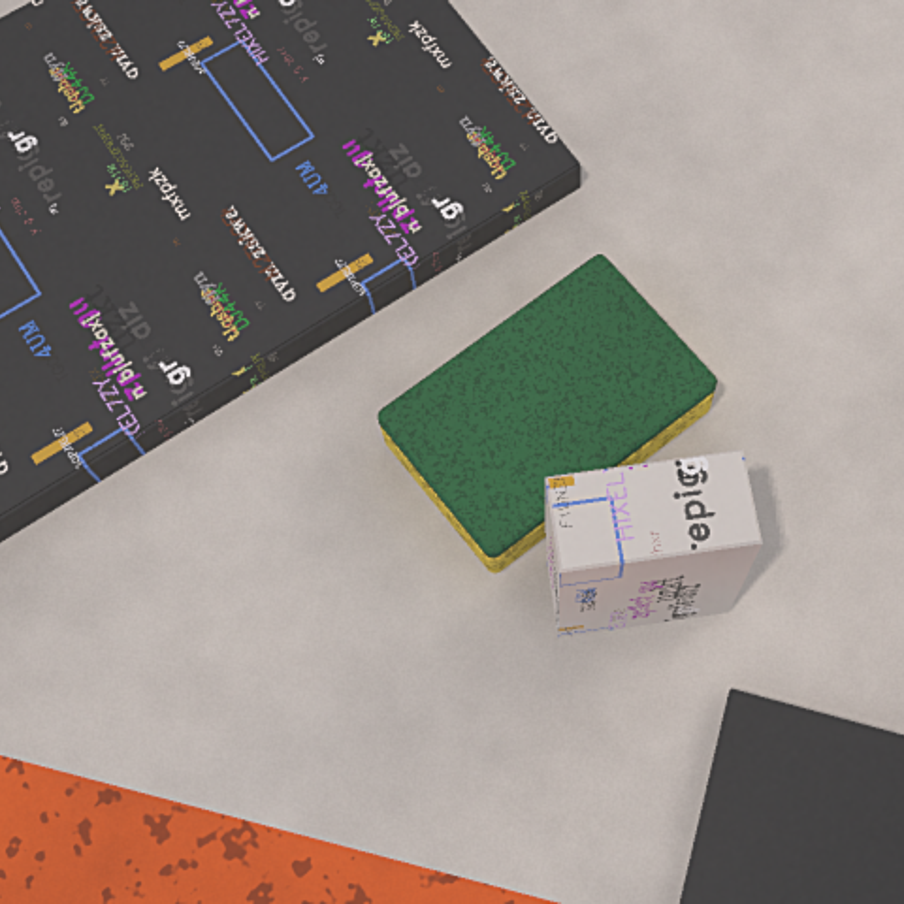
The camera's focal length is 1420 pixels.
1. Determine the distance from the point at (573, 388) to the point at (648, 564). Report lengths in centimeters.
8.7
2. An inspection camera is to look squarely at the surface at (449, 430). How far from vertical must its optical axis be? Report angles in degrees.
0
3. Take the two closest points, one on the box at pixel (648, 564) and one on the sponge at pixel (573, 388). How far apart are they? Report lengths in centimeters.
0.5
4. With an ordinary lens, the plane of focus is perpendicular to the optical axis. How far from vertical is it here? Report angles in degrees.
69
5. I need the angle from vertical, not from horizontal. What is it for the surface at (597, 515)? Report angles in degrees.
90
